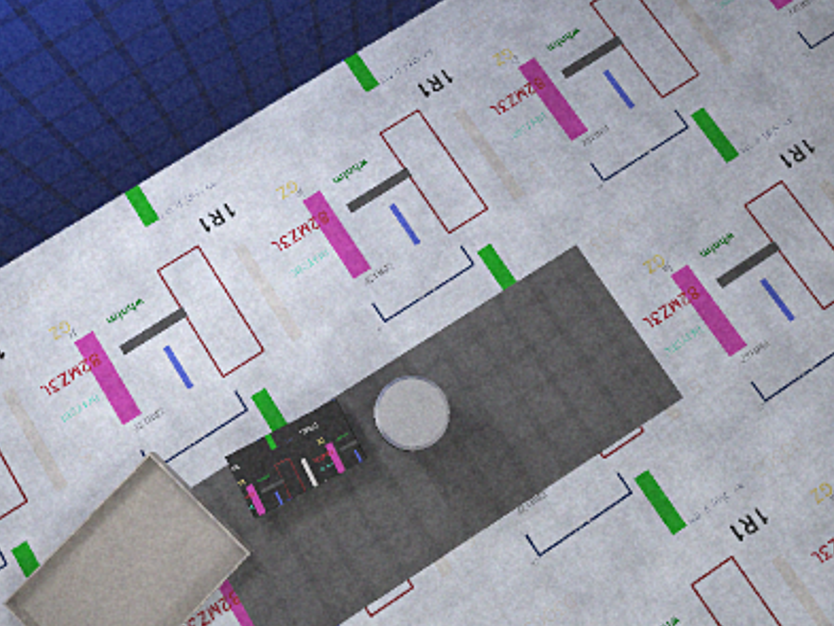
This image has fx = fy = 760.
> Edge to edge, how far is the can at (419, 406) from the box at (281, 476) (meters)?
0.025 meters
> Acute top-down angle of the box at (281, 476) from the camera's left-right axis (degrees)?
28°
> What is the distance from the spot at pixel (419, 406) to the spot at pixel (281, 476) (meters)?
0.178 meters
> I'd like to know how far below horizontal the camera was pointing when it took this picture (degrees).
79°
